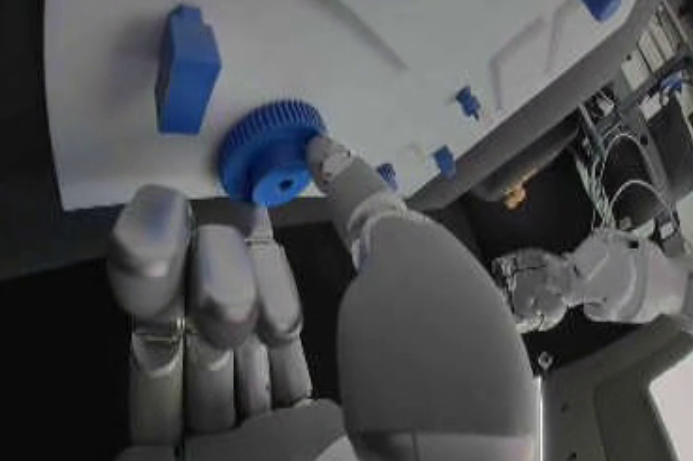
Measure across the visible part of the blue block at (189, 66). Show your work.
Actual span ~ 3.1 cm
Endpoints: (180, 134), (197, 7)
Span in pixels = sqrt((197 - 180)**2 + (134 - 7)**2) = 128 px
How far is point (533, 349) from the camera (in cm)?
184.0
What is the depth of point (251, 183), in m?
0.130
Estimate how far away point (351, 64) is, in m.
0.104
